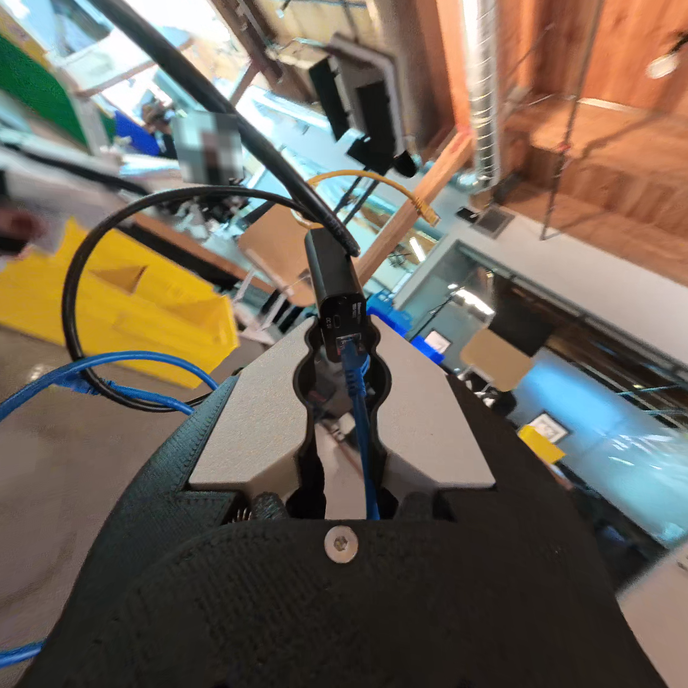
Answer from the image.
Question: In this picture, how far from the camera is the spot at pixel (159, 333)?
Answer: The camera is 380 mm from the spot at pixel (159, 333).

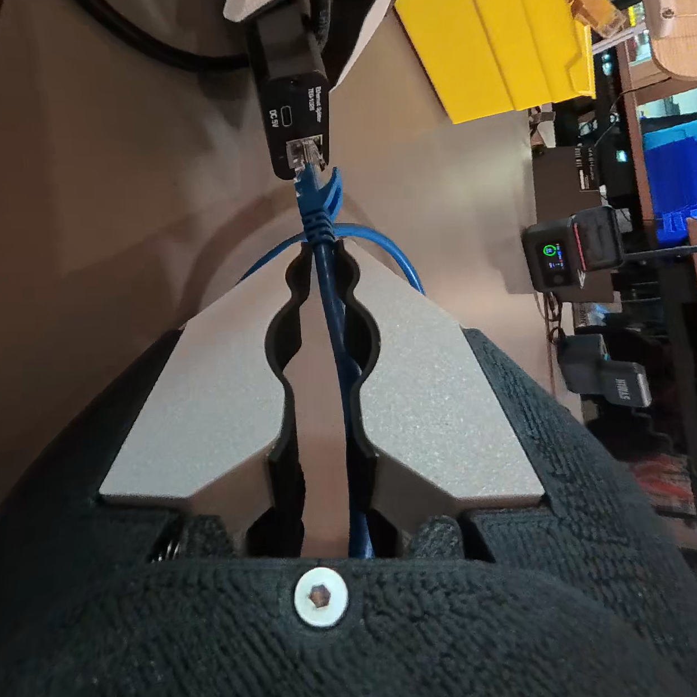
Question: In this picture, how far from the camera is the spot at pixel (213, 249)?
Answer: The camera is 161 mm from the spot at pixel (213, 249).

